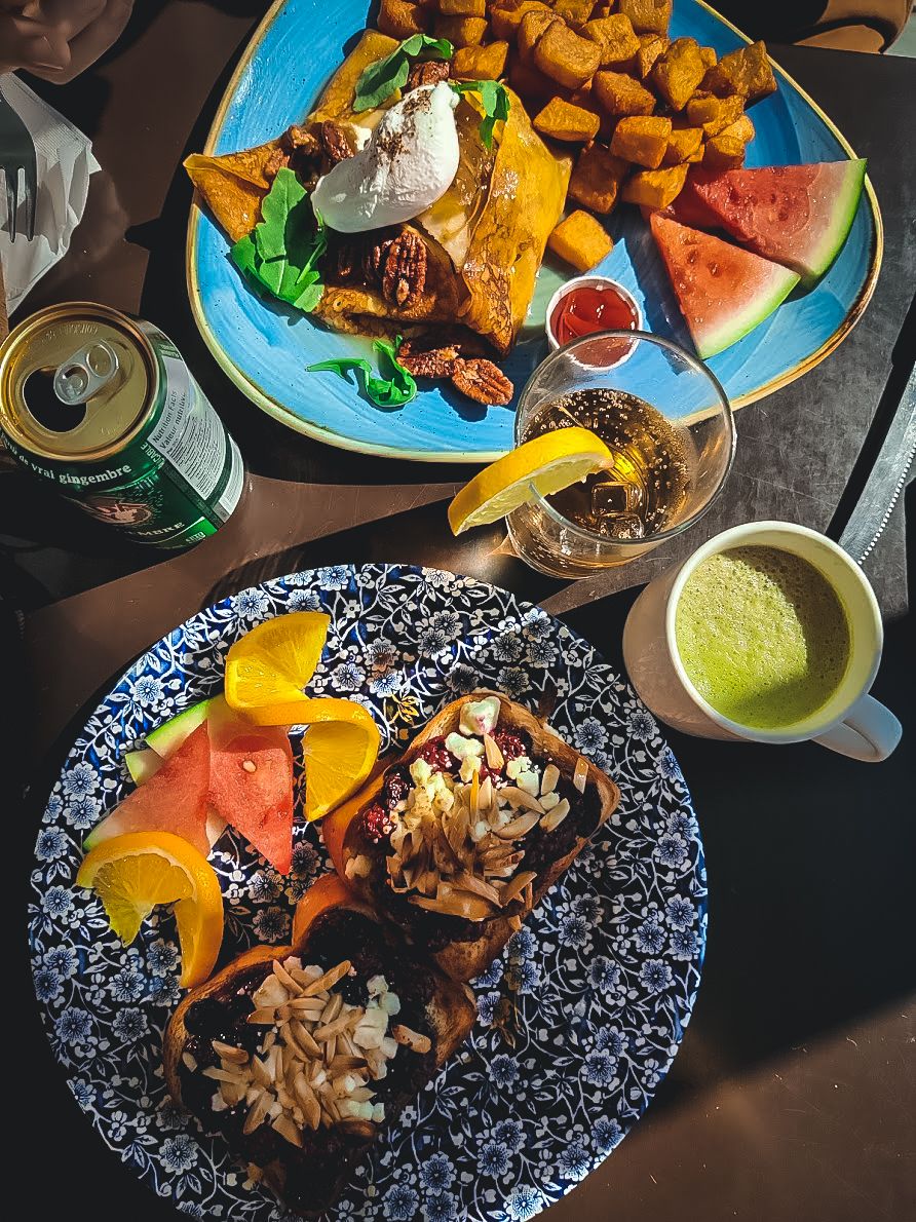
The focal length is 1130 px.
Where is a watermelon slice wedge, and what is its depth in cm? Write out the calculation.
Location: (779, 209)
Edge pixels: (677, 201), (852, 217)
Size in the image = sqrt((852 - 677)**2 + (217 - 201)**2) = 176 px
Real size ~ 7.7 cm
Depth = focal length * real size / size in the image = 1130 * 7.7 / 176 = 49.4 cm
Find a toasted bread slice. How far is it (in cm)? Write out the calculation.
Location: (458, 911)
Edge pixels: (375, 906), (582, 757)
Size in the image = sqrt((582 - 375)**2 + (906 - 757)**2) = 255 px
Real size ~ 9.3 cm
Depth = focal length * real size / size in the image = 1130 * 9.3 / 255 = 41.2 cm
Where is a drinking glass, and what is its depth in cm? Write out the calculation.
Location: (677, 410)
Edge pixels: (547, 573), (677, 346)
Size in the image = sqrt((677 - 547)**2 + (573 - 346)**2) = 262 px
Real size ~ 10.2 cm
Depth = focal length * real size / size in the image = 1130 * 10.2 / 262 = 44.0 cm
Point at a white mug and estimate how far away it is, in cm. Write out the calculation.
Location: (698, 715)
Edge pixels: (627, 617), (872, 679)
Size in the image = sqrt((872 - 627)**2 + (679 - 617)**2) = 253 px
Real size ~ 9.2 cm
Depth = focal length * real size / size in the image = 1130 * 9.2 / 253 = 41.1 cm
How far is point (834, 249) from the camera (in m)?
0.484
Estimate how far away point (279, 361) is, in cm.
46.2
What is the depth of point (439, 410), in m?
0.469
